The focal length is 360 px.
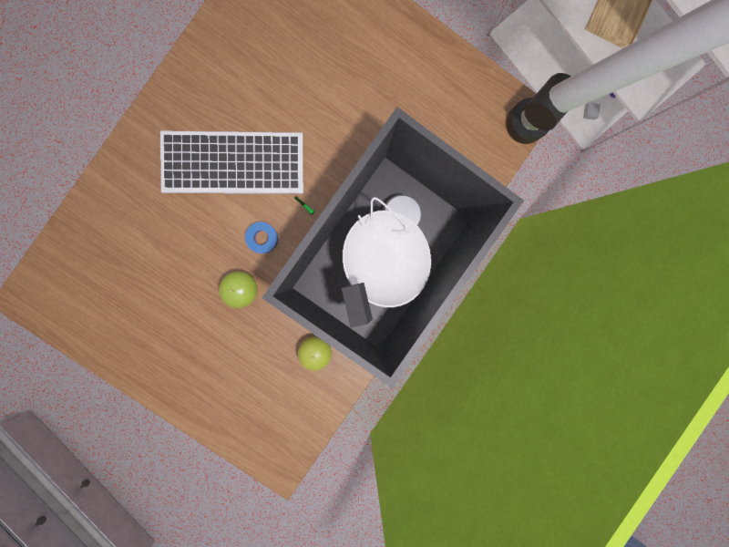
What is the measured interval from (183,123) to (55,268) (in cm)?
41.6

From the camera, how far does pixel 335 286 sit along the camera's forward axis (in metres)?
0.809

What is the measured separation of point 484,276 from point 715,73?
4.402 feet

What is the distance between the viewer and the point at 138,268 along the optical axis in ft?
2.595

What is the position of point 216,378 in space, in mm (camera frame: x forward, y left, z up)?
(804, 327, -232)

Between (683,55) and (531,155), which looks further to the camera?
(531,155)

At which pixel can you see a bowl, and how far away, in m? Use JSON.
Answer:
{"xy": [387, 258], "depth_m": 0.746}

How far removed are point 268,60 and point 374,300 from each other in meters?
0.573

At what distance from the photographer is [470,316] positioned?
1.339 meters

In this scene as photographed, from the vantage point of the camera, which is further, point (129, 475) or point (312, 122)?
point (129, 475)

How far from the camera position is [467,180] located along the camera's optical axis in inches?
25.15

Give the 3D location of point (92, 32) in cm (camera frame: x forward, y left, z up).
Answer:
(143.6, 107.3, 95.1)

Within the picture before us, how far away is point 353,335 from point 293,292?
15.3cm

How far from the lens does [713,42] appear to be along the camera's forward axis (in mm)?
429

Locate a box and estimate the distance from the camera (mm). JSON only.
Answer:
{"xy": [357, 304], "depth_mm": 605}

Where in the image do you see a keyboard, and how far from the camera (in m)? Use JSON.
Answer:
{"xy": [231, 162], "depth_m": 0.779}

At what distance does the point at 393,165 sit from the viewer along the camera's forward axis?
2.654 feet

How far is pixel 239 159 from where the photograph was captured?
77.9 centimetres

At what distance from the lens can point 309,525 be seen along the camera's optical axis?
151.7 cm

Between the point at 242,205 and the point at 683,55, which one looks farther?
the point at 242,205
